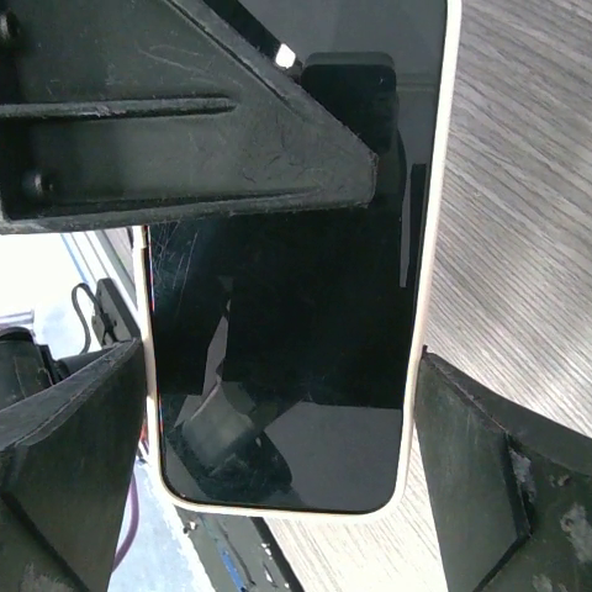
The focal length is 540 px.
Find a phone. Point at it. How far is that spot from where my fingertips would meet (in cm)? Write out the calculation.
Where the fingertips would meet: at (279, 358), depth ≈ 14.9 cm
Phone: at (285, 295), depth ≈ 13.1 cm
Forward = object depth - fingertip depth = 13.1 - 14.9 = -1.8 cm
Right of the fingertips ≈ 0.2 cm
Down from the fingertips ≈ -1.7 cm
Total distance = √(forward² + right² + down²) = √((-1.8)² + 0.2² + (-1.7)²) = 2.5 cm
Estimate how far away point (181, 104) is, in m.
0.11
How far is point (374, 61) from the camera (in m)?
0.11
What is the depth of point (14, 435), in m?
0.08
